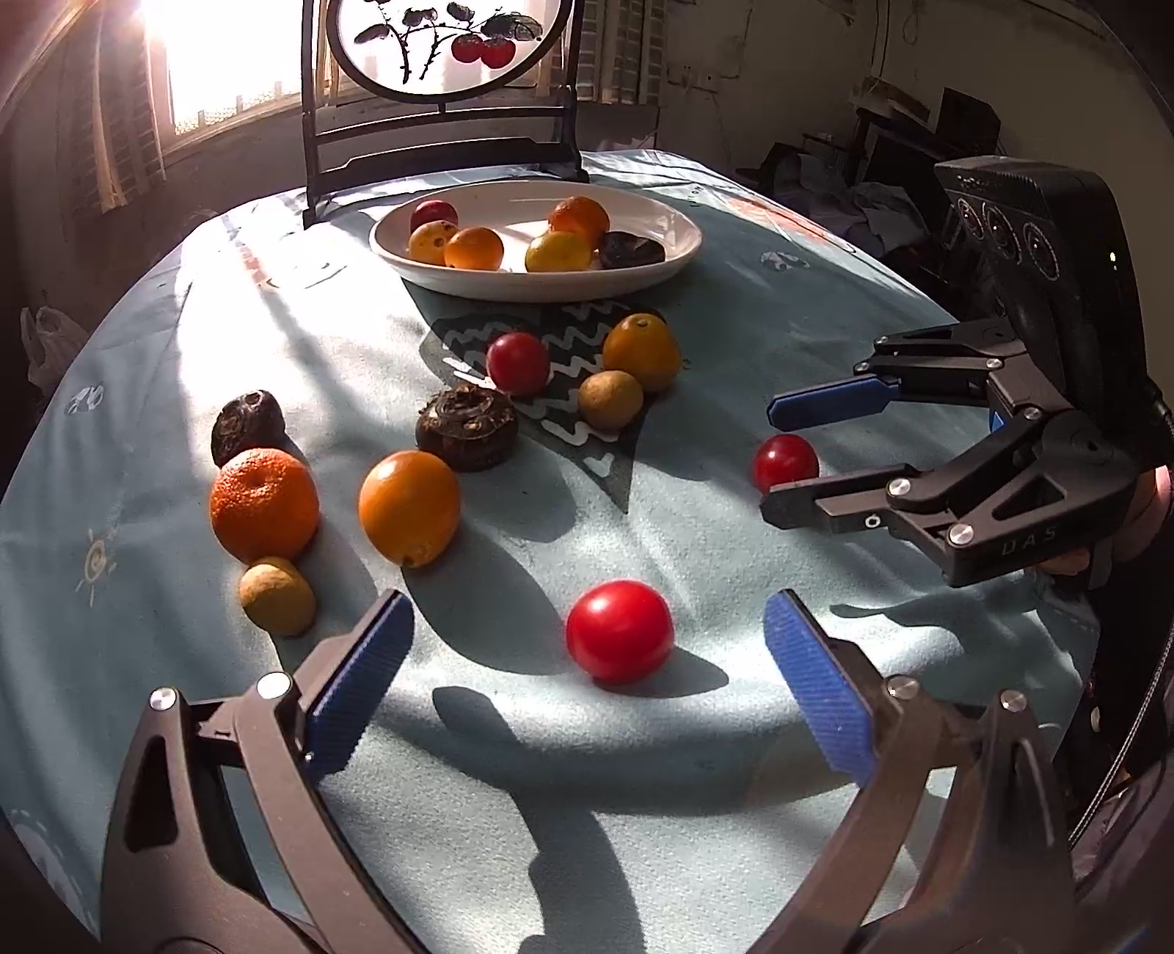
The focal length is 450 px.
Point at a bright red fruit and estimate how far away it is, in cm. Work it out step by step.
Location: (621, 624)
Edge pixels: (567, 643), (671, 620)
Span in pixels = √((671 - 567)² + (643 - 620)²) = 107 px
Real span ≈ 3.0 cm
Distance from the camera = focal length × real span / span in pixels = 450 × 3.0 / 107 = 12.6 cm
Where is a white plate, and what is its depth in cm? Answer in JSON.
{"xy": [511, 207], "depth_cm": 38.3}
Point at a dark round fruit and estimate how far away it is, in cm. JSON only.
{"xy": [250, 422], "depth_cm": 16.1}
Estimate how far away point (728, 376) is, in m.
0.240
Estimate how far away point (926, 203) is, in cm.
96.2
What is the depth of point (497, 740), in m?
0.107
